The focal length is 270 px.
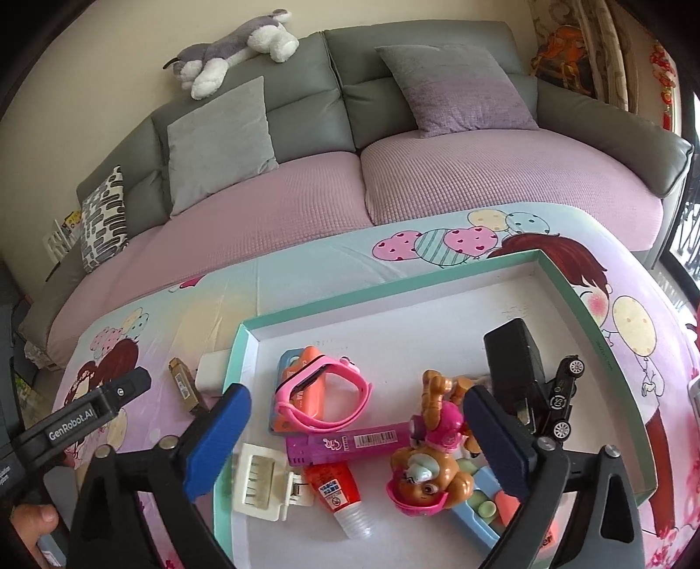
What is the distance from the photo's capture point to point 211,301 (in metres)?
0.324

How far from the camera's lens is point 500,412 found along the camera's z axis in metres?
0.081

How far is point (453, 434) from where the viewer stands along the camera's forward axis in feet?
0.378

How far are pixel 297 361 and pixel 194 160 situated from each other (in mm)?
809

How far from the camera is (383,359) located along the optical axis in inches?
8.20

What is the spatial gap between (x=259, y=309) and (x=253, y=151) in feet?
2.043

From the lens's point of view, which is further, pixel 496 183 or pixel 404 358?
pixel 496 183

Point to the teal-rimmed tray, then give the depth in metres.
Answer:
(394, 285), 0.222 metres

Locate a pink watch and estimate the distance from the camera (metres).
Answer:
[324,403], 0.194 metres

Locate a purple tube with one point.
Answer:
(350, 442)

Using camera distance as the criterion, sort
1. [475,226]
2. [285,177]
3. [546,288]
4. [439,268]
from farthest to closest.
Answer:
[285,177], [475,226], [439,268], [546,288]

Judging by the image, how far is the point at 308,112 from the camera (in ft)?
2.314

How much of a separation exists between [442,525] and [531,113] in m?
1.144

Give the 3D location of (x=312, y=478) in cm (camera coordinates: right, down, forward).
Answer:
(-2.6, 10.6, 14.4)

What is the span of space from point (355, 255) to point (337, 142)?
0.664 m

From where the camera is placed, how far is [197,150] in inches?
24.92

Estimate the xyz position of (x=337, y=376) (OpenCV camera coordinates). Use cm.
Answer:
(-1.4, 5.3, 20.8)

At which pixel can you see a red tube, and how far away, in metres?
[337,486], 0.136 metres

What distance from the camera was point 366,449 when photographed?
0.147 metres

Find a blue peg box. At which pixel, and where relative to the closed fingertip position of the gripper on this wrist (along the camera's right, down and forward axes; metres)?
[486, 508], offset (0.071, 0.073, -0.025)

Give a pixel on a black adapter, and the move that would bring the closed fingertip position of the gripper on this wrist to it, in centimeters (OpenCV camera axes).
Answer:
[516, 363], offset (8.9, -0.6, -0.1)

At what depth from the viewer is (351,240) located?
0.337 metres

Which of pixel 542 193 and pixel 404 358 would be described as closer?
pixel 404 358
